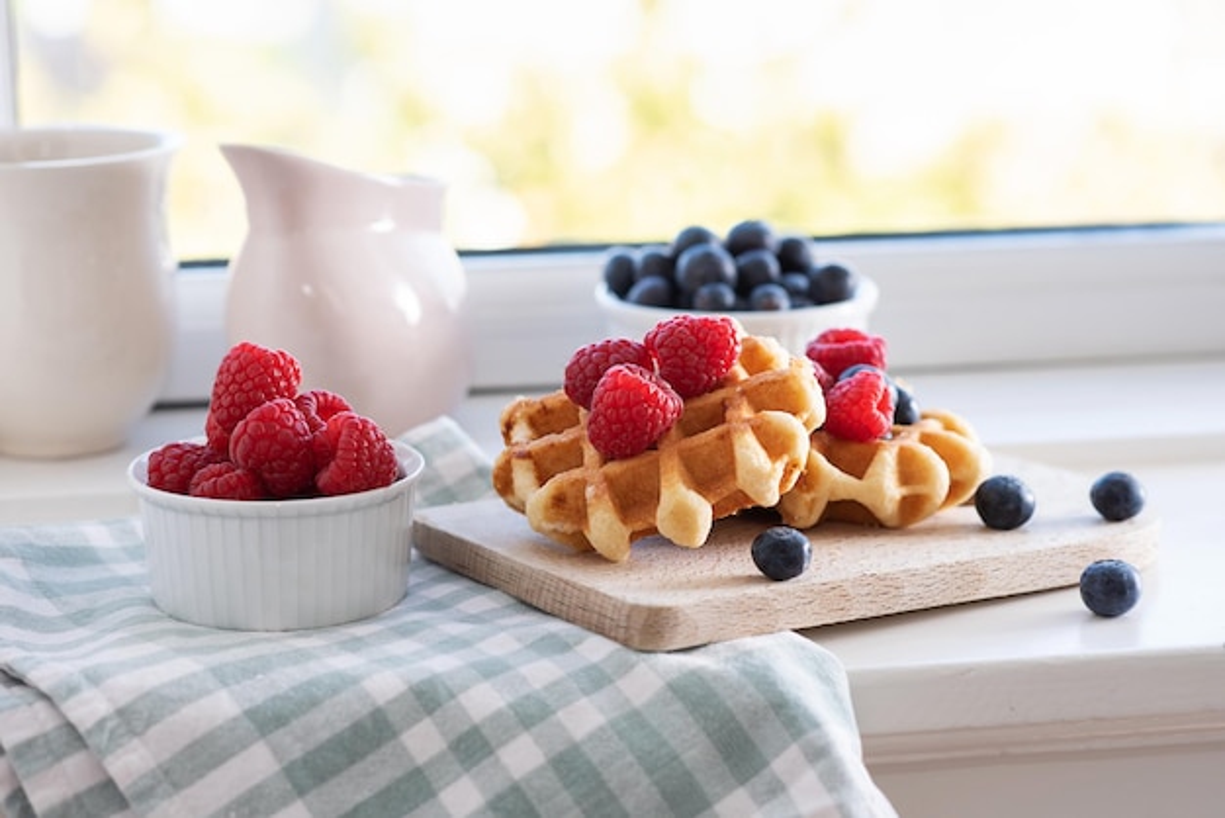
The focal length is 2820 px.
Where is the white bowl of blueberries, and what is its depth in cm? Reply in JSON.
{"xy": [734, 284], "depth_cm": 100.9}
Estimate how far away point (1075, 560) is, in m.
0.87
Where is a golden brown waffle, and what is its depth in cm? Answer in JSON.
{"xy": [670, 474], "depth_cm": 83.0}
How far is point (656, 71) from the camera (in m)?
1.15
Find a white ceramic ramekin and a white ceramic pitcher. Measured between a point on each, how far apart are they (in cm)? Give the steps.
White ceramic ramekin: pixel (280, 554), depth ≈ 81.4 cm
White ceramic pitcher: pixel (351, 284), depth ≈ 98.6 cm
Offset across the image ≈ 8.5 cm
Depth offset = 98.6 - 81.4 = 17.2 cm
Total distance = sqrt(offset across the image^2 + depth offset^2) = sqrt(8.5^2 + 17.2^2) = 19.2 cm
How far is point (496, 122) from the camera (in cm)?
114.6
